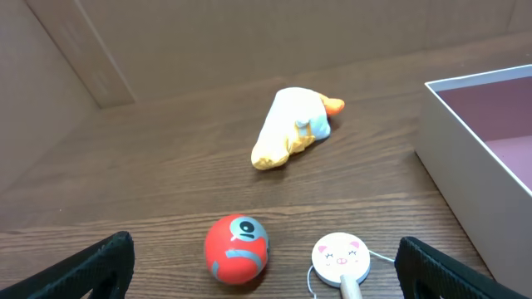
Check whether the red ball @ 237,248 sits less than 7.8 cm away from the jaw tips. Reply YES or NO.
NO
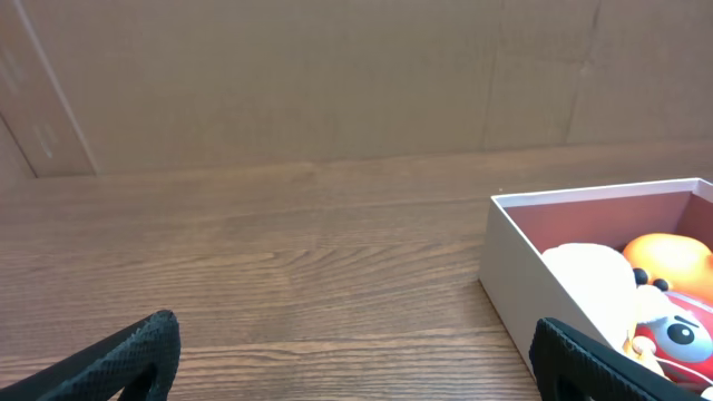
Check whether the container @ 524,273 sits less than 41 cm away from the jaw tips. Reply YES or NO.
YES
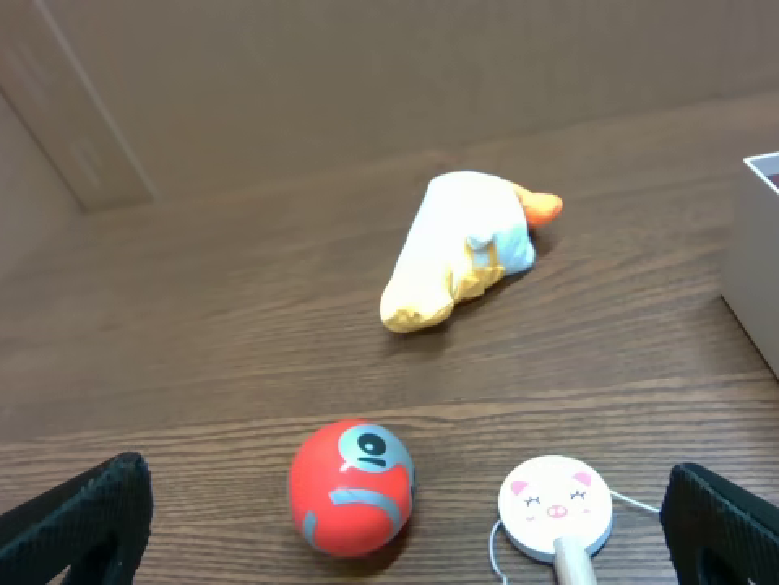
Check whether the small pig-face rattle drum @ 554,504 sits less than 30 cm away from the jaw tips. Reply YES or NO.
YES
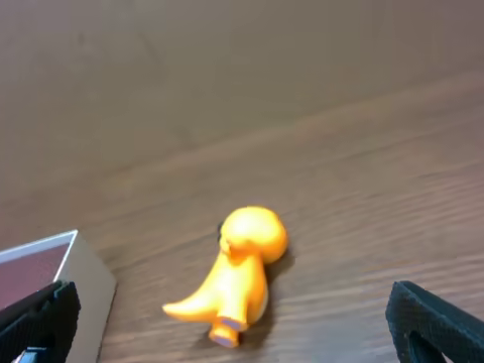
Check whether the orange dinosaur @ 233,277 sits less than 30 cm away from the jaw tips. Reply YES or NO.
YES
